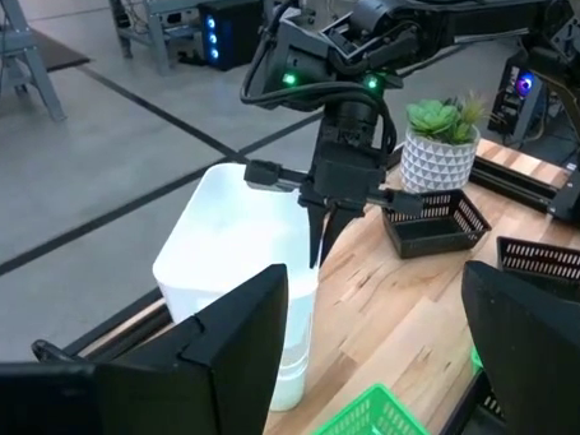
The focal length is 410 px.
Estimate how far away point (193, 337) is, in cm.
6.6
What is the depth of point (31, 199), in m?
2.086
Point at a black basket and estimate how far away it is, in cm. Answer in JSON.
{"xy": [448, 235], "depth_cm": 64.6}
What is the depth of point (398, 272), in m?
0.639
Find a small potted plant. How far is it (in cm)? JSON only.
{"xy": [441, 130], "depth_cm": 72.0}
